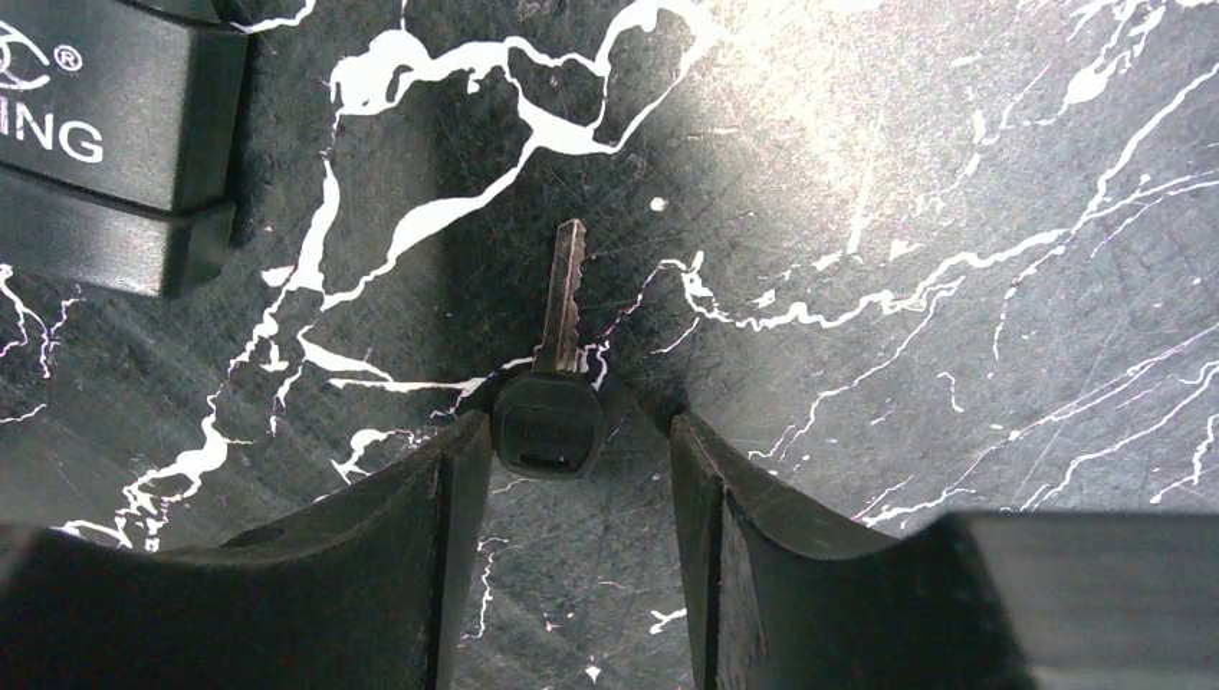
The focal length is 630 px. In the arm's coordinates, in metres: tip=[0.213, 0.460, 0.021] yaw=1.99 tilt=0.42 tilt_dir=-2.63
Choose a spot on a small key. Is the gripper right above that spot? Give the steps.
Small key: pixel (548, 413)
Spot straight below the gripper: (577, 425)
Offset right in the image ≈ -0.006 m
Offset up in the image ≈ 0.007 m
Image right, in the arm's axes = (cos(yaw), sin(yaw)) = (cos(1.99), sin(1.99)) = (-0.407, 0.913)
Image up, in the arm's axes = (-sin(yaw), cos(yaw)) = (-0.913, -0.407)
Move = offset right · image right + offset up · image up = -0.006 · (-0.407, 0.913) + 0.007 · (-0.913, -0.407) = (-0.004, -0.008) m
New position = tip + move = (0.213, 0.460) + (-0.004, -0.008) = (0.209, 0.452) m
Length of the move = √((-0.004)² + (-0.008)²) = 0.009 m
Lined up (within 0.02 m)? 0.009 < 0.02, so yes
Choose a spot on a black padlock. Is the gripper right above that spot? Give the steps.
Black padlock: pixel (120, 68)
Spot straight below the gripper: (577, 425)
Offset right in the image ≈ -0.064 m
Offset up in the image ≈ 0.079 m
Image right, in the arm's axes = (cos(yaw), sin(yaw)) = (cos(1.99), sin(1.99)) = (-0.407, 0.913)
Image up, in the arm's axes = (-sin(yaw), cos(yaw)) = (-0.913, -0.407)
Move = offset right · image right + offset up · image up = -0.064 · (-0.407, 0.913) + 0.079 · (-0.913, -0.407) = (-0.046, -0.091) m
New position = tip + move = (0.213, 0.460) + (-0.046, -0.091) = (0.167, 0.369) m
Length of the move = √((-0.046)² + (-0.091)²) = 0.102 m
Lined up (within 0.02 m)? 0.102 ≥ 0.02, so no
